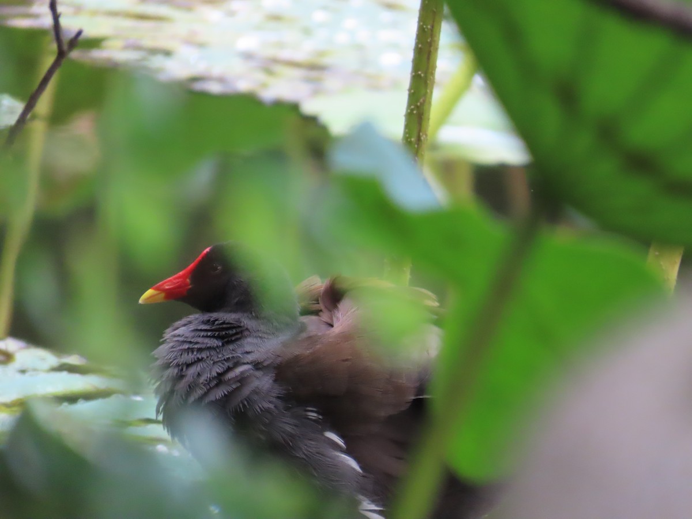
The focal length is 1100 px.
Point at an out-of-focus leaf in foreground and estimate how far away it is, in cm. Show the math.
Location: (530, 313)
Edges: (336, 153), (566, 366)
Span in the image = sqrt((566 - 336)^2 + (366 - 153)^2) = 313 px
True span: about 12.0 cm
Depth = focal length * true span / span in the image = 1100 * 12.0 / 313 = 42.2 cm
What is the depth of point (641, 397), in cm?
36.7
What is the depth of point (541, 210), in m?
0.41
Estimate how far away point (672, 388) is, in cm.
36.6
